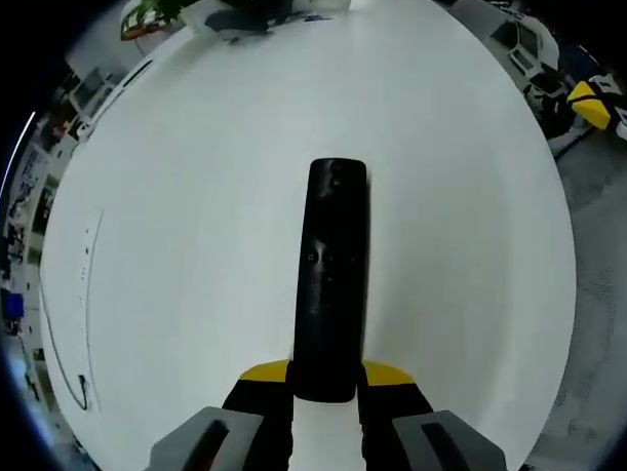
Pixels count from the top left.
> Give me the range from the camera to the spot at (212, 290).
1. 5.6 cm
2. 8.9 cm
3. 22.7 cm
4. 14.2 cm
4
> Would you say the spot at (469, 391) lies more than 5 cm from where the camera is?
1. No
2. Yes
2
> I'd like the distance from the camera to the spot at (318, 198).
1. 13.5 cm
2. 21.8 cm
1
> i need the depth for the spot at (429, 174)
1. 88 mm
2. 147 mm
2
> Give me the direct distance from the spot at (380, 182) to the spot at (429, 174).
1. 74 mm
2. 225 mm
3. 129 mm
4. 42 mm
4
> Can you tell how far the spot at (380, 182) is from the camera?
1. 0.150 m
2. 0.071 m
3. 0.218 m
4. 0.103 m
1
